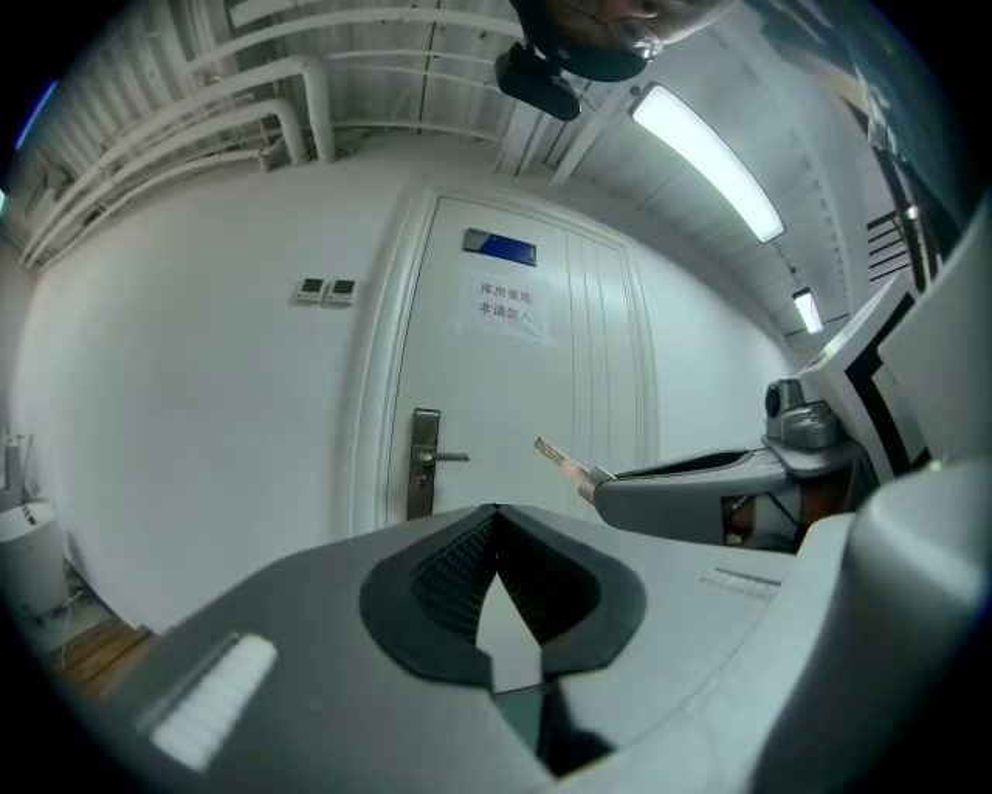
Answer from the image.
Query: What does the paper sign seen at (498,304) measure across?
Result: Width-wise, the paper sign seen at (498,304) comes in at 295 millimeters.
